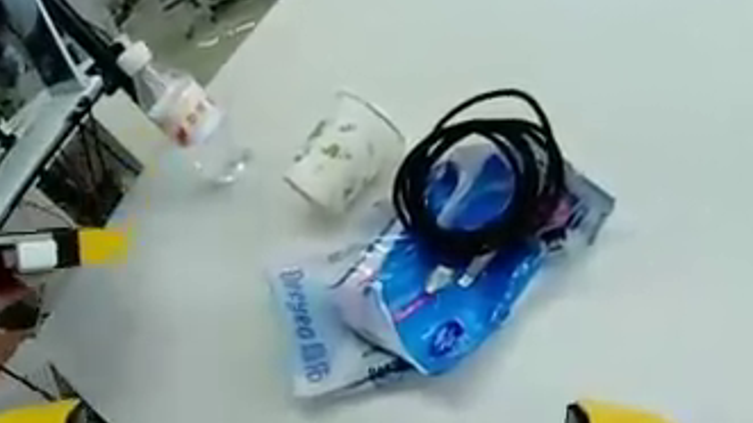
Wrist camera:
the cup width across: 6 cm.
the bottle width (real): 6 cm.
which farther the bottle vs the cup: The bottle.
